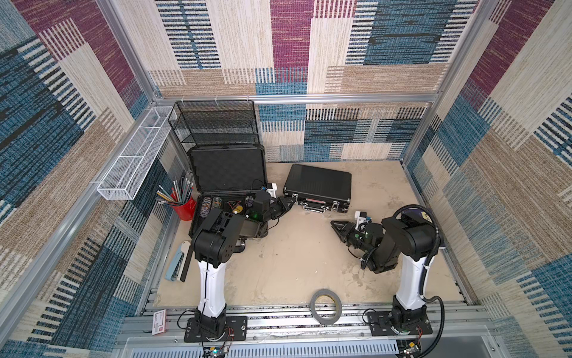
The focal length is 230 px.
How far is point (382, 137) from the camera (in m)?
1.159
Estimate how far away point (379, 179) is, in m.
1.163
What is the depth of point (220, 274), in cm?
59.4
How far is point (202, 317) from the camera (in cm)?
64.2
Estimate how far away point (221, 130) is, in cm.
110.3
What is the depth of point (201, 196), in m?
1.036
